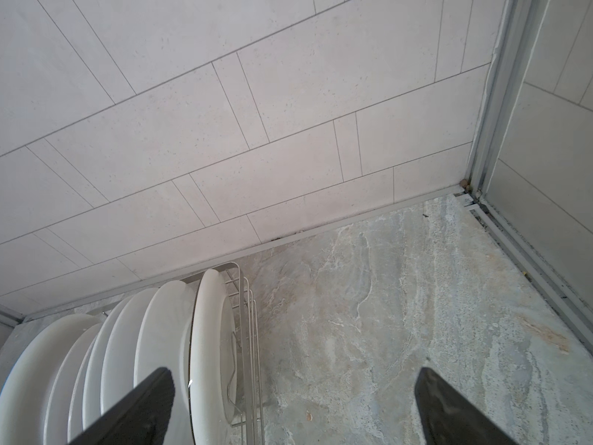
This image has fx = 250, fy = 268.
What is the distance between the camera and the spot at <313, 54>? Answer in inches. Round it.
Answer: 14 inches
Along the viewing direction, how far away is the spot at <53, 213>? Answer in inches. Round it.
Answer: 19 inches
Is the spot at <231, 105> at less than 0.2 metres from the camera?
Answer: nope
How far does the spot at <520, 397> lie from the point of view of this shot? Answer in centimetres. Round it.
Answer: 28 centimetres
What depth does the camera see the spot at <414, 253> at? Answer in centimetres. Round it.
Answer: 44 centimetres
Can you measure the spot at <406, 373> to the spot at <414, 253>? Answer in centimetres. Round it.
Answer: 19 centimetres
